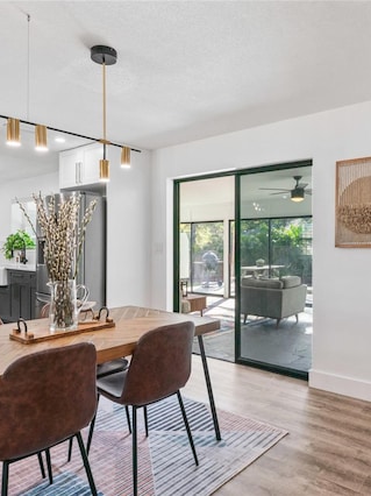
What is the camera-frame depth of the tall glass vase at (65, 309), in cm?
214.3
